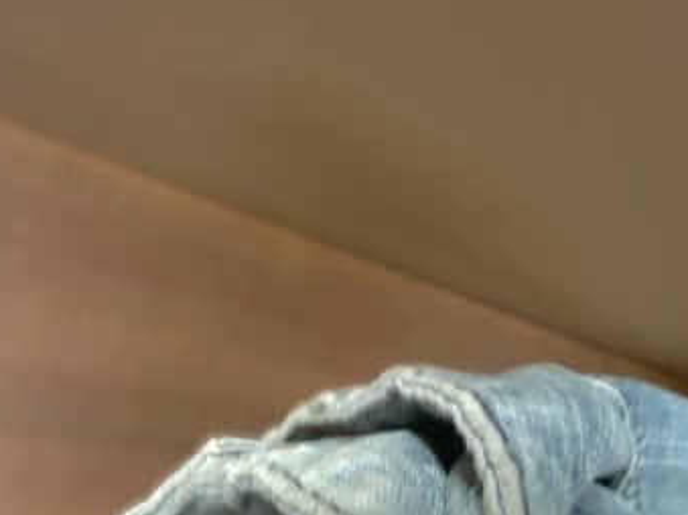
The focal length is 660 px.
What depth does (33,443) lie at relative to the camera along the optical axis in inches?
19.16

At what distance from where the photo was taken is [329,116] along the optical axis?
51.7 cm

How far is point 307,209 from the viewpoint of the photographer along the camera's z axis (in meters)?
0.631

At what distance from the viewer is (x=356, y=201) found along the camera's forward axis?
1.999 feet

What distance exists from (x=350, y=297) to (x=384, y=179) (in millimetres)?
140

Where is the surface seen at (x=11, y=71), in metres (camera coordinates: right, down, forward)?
(-0.243, -0.138, 0.535)

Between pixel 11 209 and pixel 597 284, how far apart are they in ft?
1.768

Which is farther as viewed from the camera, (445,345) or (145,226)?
(445,345)

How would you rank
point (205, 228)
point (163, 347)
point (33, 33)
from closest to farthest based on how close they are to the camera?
point (33, 33) < point (163, 347) < point (205, 228)

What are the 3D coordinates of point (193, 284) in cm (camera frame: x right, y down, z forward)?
(-12.5, 2.4, 59.3)

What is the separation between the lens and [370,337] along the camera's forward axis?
0.650 meters

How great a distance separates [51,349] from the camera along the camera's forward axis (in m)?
0.520

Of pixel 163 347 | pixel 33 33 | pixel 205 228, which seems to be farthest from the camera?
pixel 205 228

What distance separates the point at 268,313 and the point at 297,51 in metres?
0.243

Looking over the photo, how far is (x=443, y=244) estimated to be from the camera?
648 mm

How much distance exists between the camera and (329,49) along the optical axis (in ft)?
1.513

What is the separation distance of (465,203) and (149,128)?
271mm

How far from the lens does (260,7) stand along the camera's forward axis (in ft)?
1.444

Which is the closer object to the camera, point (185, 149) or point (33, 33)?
point (33, 33)

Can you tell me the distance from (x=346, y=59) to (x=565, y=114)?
6.48 inches

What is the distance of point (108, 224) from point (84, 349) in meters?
0.111

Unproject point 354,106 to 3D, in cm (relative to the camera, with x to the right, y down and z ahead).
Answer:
(0.9, -11.4, 50.4)

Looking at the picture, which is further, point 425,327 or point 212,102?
point 425,327
